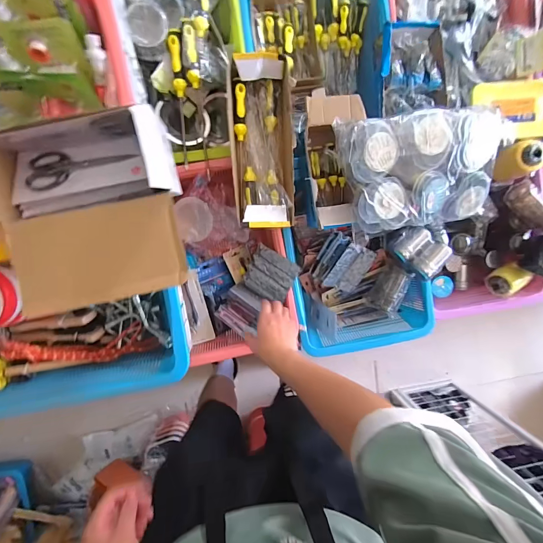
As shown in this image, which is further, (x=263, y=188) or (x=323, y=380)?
(x=263, y=188)

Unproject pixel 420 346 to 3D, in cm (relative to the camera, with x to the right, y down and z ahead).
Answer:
(66.0, 33.1, 140.5)

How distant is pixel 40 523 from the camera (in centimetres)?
116.5

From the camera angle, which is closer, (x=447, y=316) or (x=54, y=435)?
(x=447, y=316)

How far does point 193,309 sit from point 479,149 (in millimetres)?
667

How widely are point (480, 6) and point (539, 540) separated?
3.063 feet

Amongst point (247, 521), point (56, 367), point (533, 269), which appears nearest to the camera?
point (247, 521)

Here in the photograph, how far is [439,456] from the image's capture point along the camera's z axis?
0.284m

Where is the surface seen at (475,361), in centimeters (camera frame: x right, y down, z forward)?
(90.2, 39.7, 140.3)

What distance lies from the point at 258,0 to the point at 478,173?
1.909 feet

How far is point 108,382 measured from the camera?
583mm

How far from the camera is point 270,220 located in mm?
634

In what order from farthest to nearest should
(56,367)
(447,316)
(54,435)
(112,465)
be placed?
(54,435)
(112,465)
(447,316)
(56,367)

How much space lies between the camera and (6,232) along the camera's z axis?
0.387m

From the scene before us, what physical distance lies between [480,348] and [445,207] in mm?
1072

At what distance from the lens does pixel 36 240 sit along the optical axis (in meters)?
0.399

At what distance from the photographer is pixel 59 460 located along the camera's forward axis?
3.994 feet

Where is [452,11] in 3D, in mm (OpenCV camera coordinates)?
(401, -576, 707)

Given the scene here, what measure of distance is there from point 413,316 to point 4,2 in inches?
35.65

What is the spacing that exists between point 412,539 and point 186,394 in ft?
3.752

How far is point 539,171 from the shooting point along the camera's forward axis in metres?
0.733

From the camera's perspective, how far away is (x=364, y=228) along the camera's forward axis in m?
0.620

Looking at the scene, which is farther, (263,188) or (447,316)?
(447,316)
